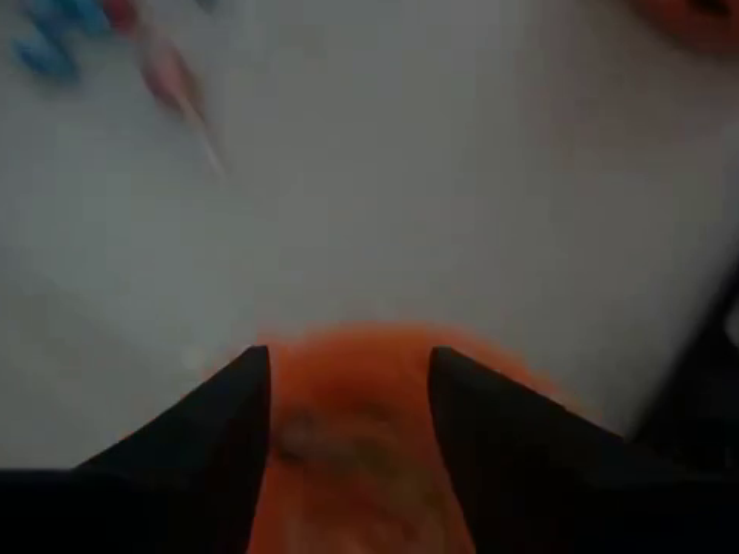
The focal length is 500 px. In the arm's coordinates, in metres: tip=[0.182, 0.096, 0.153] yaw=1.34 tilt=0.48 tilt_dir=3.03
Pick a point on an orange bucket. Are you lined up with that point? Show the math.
Orange bucket: at (353, 403)
Going straight down, the gripper lands at: (345, 349)
Gap right in the image ~ 0.004 m
Gap up in the image ~ -0.029 m
Image right, in the arm's axes = (cos(yaw), sin(yaw)) = (cos(1.34), sin(1.34)) = (0.229, 0.973)
Image up, in the arm's axes = (-sin(yaw), cos(yaw)) = (-0.973, 0.229)
Move = gap right * image right + gap up * image up = 0.004 * (0.229, 0.973) + (-0.029) * (-0.973, 0.229) = (0.029, -0.003) m
Goal = tip + move = (0.182, 0.096) + (0.029, -0.003) = (0.211, 0.093) m
Distance to move = sqrt(0.029**2 + (-0.003)**2) = 0.029 m
Lined up (within 0.02 m)? 0.029 >= 0.02, so no
